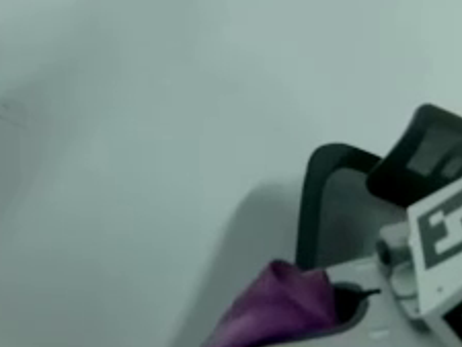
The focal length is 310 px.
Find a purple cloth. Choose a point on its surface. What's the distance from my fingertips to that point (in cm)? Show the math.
Where the fingertips would meet: pixel (235, 343), depth ≈ 11.0 cm
Purple cloth: pixel (288, 302), depth ≈ 20.4 cm
Ahead = object depth - fingertip depth = 20.4 - 11.0 = 9.4 cm
Right of the fingertips ≈ 4.2 cm
Down from the fingertips ≈ 1.6 cm
Total distance = √(ahead² + right² + down²) = √(9.4² + 4.2² + 1.6²) = 10.4 cm
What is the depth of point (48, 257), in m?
0.539
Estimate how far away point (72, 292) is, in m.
0.553
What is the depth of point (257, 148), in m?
0.591
